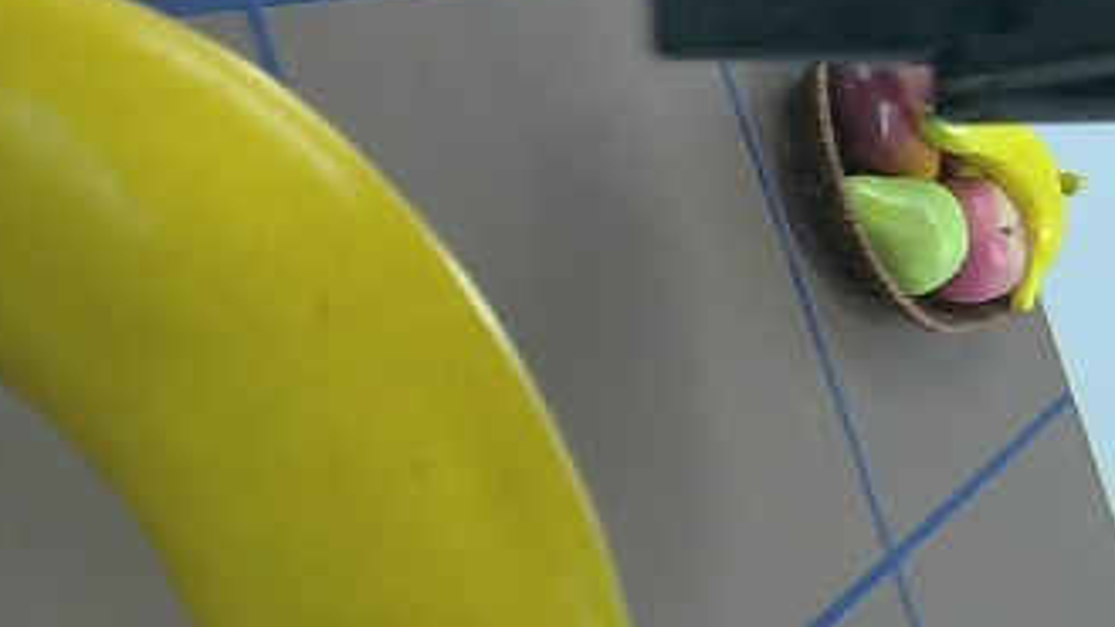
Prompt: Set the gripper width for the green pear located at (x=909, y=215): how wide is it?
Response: Approximately 6.1 cm

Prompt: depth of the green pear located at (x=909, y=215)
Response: Approximately 97.6 cm

